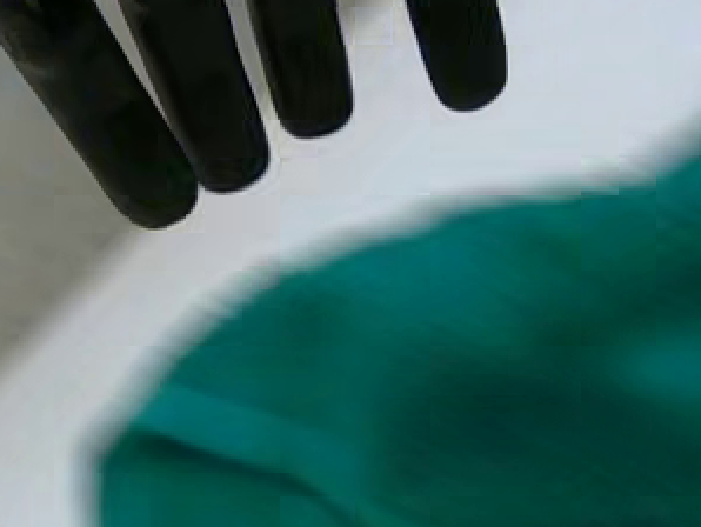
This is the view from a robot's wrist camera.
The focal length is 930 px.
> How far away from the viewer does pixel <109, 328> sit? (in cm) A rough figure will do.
It's 58 cm away.
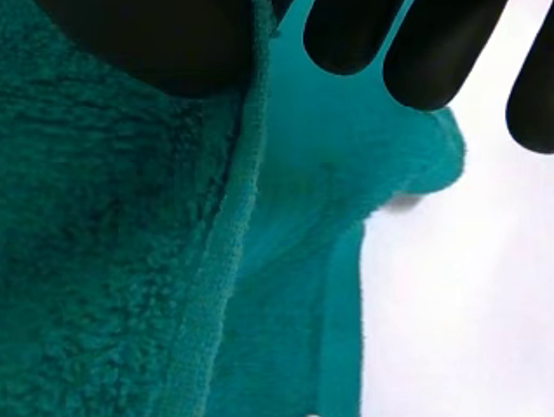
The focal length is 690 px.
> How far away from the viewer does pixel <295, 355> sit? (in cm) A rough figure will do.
It's 21 cm away.
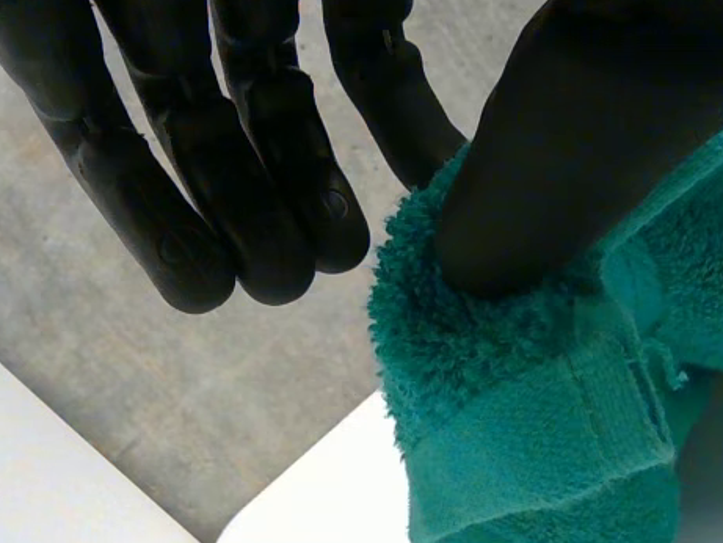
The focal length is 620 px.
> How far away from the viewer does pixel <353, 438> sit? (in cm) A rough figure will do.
It's 61 cm away.
